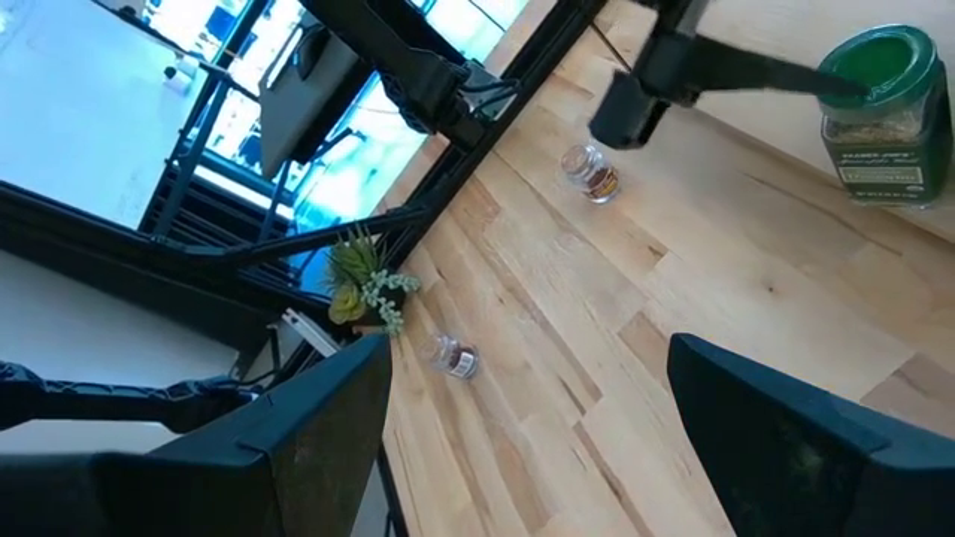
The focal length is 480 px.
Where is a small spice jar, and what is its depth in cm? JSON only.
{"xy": [588, 170], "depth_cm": 48.3}
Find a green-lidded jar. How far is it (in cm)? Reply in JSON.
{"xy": [887, 127], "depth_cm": 23.7}
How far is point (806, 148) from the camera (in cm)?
33.9
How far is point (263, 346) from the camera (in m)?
3.206
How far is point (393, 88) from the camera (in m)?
0.601
